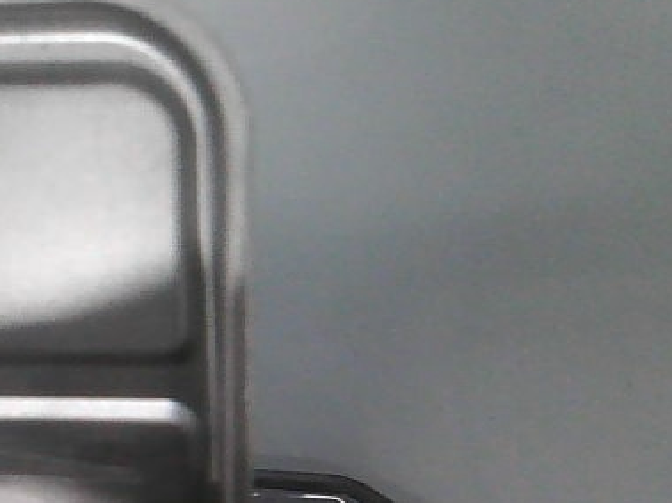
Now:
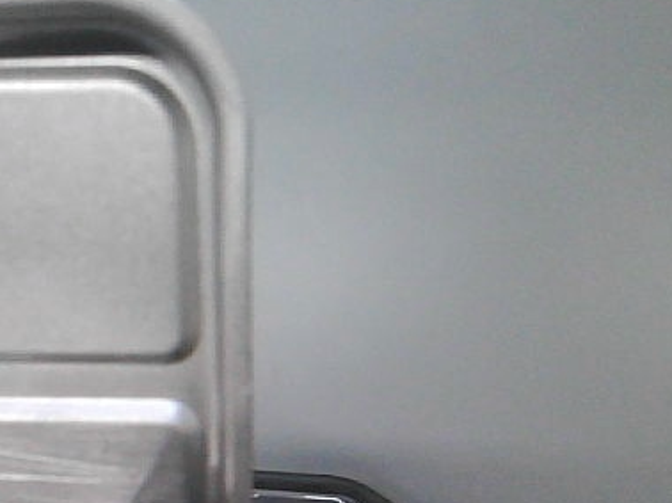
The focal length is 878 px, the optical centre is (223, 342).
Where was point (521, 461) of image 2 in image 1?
[515, 465]
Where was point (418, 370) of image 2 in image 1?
[412, 374]
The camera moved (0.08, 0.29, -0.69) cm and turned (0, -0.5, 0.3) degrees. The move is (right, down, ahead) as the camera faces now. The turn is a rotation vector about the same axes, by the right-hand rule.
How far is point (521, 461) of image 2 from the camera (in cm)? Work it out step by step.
In image 1: (515, 465)
Lens distortion: small
Without the rotation = (515, 465) rotated by (0, 0.5, -0.3) degrees = (524, 464)
Parallax in x = 524 − 521 = 3 px, too small to triangulate
Depth ≈ 92.8 cm
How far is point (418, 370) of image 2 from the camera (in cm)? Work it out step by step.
In image 1: (412, 374)
Lens distortion: small
Without the rotation = (412, 374) rotated by (0, 0.5, -0.3) degrees = (420, 373)
Parallax in y = 373 − 370 = 3 px, too small to triangulate
Depth ≈ 95.9 cm
